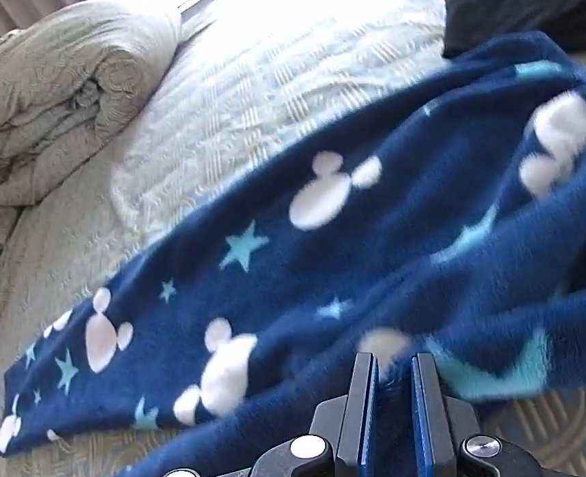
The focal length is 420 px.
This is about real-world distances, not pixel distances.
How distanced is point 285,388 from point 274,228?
0.585 ft

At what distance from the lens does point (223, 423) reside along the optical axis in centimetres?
21.8

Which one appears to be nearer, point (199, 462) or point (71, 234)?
point (199, 462)

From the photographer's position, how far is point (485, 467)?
62 millimetres

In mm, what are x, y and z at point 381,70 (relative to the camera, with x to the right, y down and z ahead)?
(95, -196, 453)

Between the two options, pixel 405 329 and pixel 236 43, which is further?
pixel 236 43

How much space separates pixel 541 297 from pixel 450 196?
0.354ft

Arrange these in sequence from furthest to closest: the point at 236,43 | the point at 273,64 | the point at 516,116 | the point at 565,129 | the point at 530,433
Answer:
the point at 236,43
the point at 273,64
the point at 516,116
the point at 565,129
the point at 530,433

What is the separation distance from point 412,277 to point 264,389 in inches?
4.61

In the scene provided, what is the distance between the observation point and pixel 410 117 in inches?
12.48

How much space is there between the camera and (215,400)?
276mm

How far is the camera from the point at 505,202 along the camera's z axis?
8.73 inches

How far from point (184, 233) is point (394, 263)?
9.08 inches

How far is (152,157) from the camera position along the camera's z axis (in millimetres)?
693

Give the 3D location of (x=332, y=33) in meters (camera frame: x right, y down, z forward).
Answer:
(0.047, -0.320, 0.600)

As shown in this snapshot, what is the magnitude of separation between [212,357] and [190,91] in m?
0.64

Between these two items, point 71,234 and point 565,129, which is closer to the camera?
point 565,129

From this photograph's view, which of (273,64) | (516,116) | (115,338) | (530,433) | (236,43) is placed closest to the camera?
(530,433)

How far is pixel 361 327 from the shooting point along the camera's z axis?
207 mm

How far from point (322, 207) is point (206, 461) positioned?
0.21 meters

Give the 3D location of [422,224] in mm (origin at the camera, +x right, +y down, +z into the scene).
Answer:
(86, -9, 271)

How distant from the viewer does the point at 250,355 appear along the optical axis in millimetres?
265

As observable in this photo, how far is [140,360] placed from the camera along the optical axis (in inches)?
14.54
